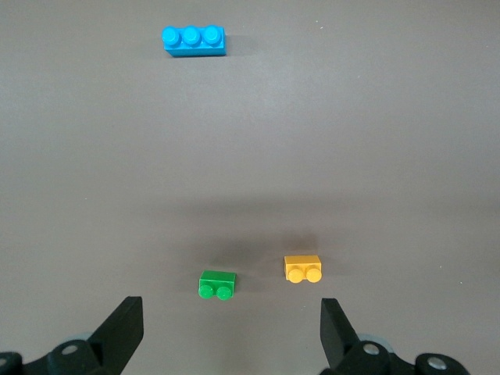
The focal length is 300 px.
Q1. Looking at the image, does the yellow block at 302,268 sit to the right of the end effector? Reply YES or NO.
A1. YES.

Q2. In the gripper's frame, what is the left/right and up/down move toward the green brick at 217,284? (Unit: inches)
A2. 2 inches left, then 5 inches down.

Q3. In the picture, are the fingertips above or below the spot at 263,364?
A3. Above.

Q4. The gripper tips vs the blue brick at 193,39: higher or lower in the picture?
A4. Lower.

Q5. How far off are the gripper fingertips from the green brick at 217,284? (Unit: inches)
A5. 15 inches.

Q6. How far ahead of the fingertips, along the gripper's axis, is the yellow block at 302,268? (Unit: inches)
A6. 14 inches.

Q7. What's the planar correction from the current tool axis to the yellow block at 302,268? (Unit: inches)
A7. 4 inches right, then 4 inches down.

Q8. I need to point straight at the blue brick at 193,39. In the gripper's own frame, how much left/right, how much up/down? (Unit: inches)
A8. 3 inches left, then 10 inches up.

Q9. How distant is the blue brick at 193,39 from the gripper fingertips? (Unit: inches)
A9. 17 inches.

